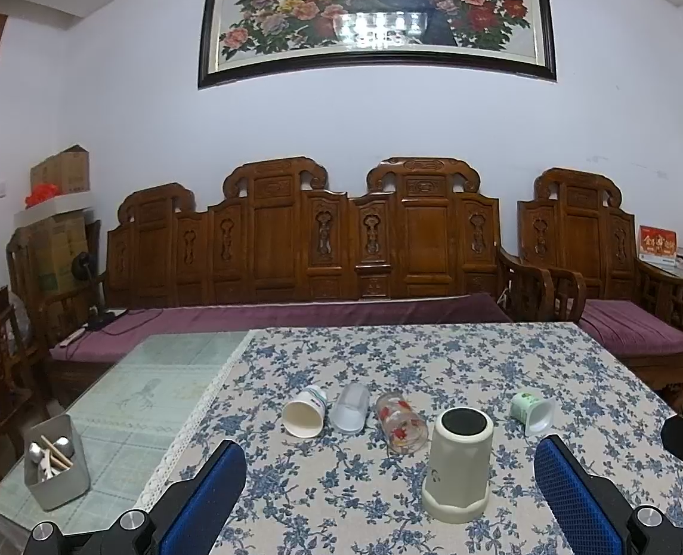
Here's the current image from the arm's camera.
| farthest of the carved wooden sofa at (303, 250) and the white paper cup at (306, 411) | the carved wooden sofa |
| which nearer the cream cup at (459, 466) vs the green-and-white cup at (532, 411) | the cream cup |
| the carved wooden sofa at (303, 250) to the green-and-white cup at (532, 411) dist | 1.350 m |
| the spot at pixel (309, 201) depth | 1.709 m |
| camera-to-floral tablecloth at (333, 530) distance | 0.376 m |
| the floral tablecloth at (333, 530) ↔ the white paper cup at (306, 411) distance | 0.218 m |
